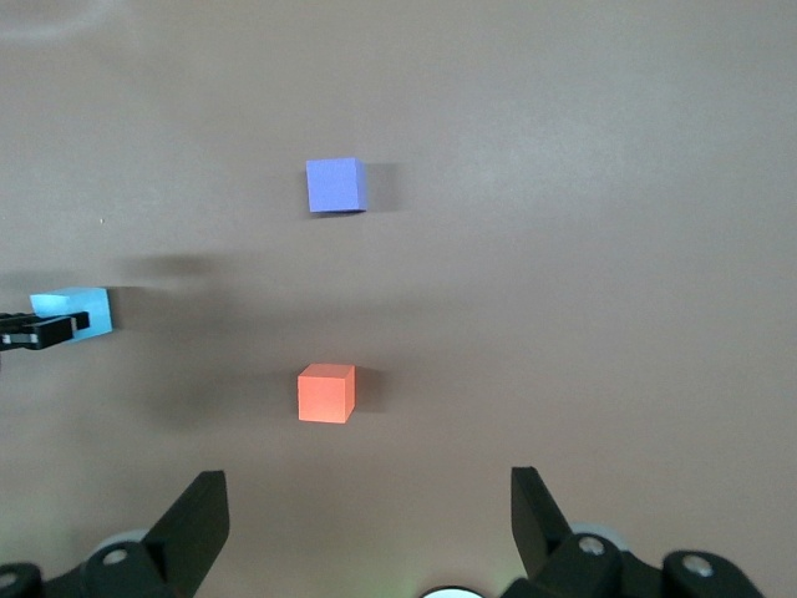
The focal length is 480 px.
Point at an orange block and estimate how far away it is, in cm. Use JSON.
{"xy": [325, 383], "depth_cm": 61.5}
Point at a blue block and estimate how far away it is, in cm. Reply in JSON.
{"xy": [336, 181], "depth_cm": 57.3}
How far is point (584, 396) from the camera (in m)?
0.637
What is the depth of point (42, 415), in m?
0.741
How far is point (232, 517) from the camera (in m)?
0.731
